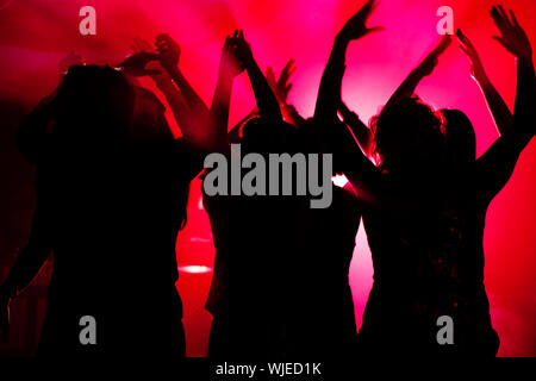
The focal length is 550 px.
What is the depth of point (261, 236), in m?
1.729
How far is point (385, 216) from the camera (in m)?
1.613
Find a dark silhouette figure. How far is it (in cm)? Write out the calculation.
Location: (249, 228)
Opposite edges: (240, 32), (251, 356)
Size in pixels = √((251 - 240)² + (356 - 32)²) = 324 px
Real size ≈ 102.0 cm
Depth = focal length · real size / size in pixels = 550 · 102.0 / 324 = 173.1 cm
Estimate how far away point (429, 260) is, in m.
1.576
